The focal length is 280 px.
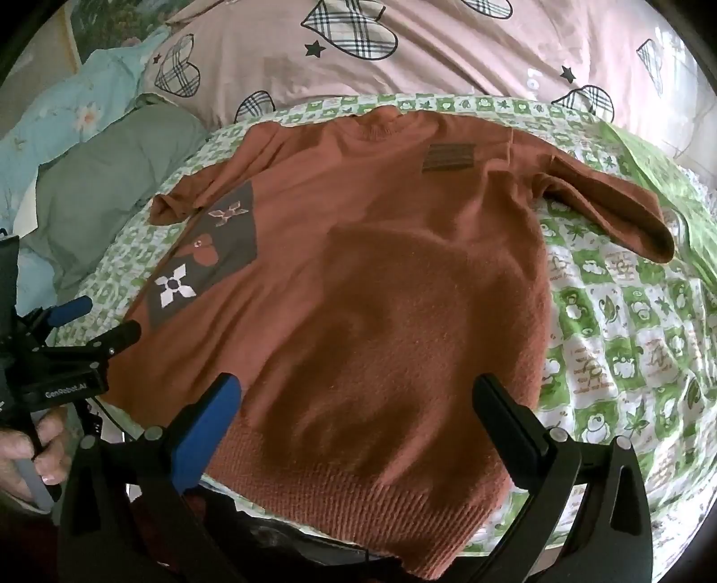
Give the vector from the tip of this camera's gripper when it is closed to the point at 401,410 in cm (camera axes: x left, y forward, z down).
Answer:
(-2.7, 2.7, 3.3)

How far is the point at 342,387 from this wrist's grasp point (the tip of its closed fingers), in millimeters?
58

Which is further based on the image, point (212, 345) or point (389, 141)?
point (389, 141)

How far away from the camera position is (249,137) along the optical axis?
41.4 cm

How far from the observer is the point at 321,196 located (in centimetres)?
34.3

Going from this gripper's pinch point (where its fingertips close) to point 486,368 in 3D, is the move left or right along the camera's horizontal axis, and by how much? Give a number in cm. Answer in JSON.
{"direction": "right", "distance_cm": 8.0}

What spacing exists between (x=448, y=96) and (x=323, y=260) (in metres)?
0.459

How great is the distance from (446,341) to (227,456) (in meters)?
0.182

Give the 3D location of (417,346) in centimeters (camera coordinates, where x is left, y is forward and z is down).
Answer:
(-4.1, 18.0, 3.4)

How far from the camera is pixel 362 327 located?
0.207 m

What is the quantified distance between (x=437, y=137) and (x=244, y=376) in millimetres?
414

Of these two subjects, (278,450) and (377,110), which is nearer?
(278,450)

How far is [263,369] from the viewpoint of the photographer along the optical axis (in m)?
0.213

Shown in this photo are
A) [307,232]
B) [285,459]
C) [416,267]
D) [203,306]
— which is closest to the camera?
[285,459]

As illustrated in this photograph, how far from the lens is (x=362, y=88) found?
1.603 ft

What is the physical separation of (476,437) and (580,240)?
217 mm

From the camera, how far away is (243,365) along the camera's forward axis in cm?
21.3

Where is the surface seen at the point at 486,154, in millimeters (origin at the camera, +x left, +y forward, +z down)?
(-173, 303, -187)

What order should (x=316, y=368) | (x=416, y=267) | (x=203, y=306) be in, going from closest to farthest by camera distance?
(x=316, y=368), (x=416, y=267), (x=203, y=306)

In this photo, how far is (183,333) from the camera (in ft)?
0.797

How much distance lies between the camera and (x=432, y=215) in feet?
0.879

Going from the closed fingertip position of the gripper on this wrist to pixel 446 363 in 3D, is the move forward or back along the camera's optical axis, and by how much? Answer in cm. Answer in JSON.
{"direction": "forward", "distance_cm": 3.7}

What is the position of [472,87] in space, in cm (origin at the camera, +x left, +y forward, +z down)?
(-24.9, 42.4, -44.3)

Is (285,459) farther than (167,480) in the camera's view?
Yes

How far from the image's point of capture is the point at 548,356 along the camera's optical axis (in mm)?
152

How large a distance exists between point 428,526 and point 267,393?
15.2 cm

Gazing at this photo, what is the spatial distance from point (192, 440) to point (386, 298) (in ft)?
0.570
